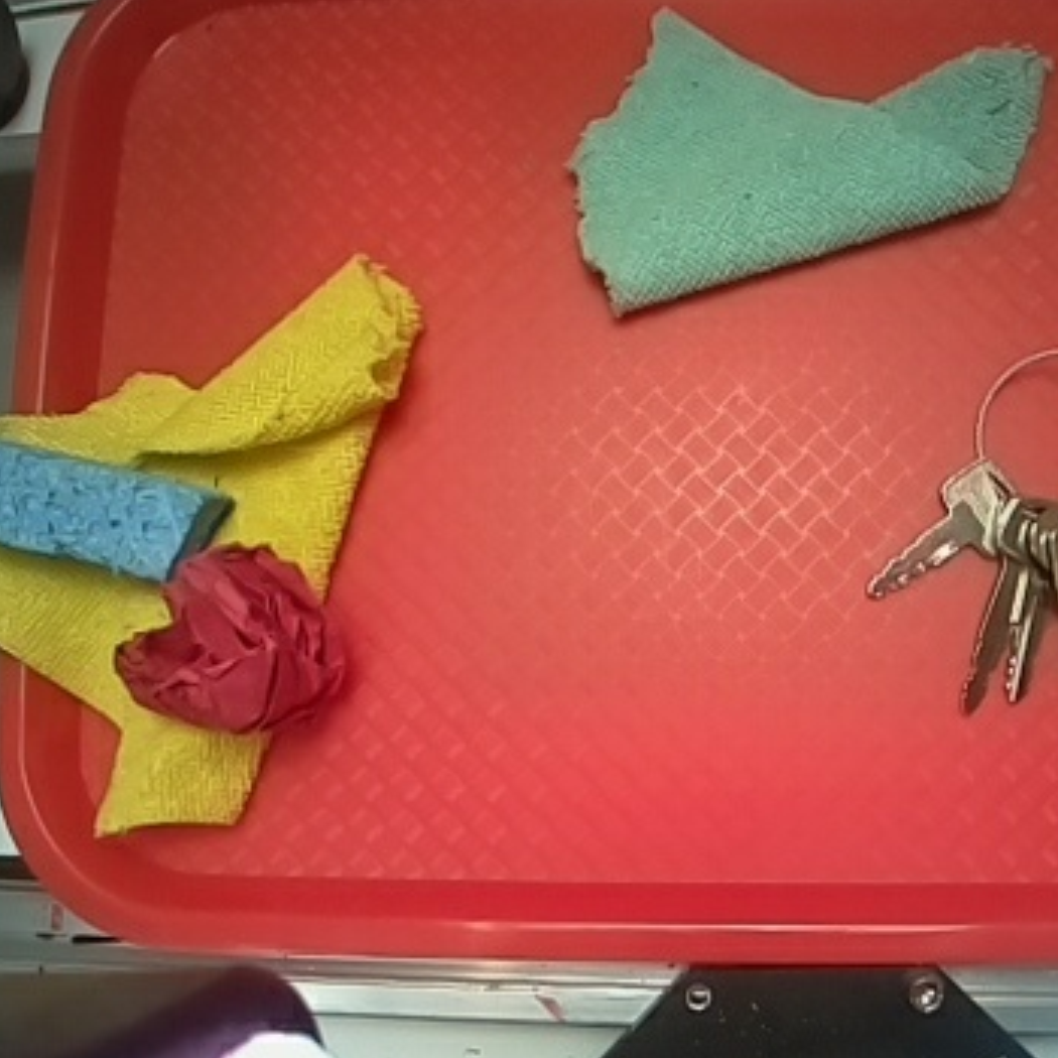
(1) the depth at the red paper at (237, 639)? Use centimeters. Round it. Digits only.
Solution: 24
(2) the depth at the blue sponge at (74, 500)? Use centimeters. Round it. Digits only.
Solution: 25
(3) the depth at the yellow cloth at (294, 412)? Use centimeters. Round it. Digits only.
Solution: 26
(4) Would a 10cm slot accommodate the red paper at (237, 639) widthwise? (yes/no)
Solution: yes
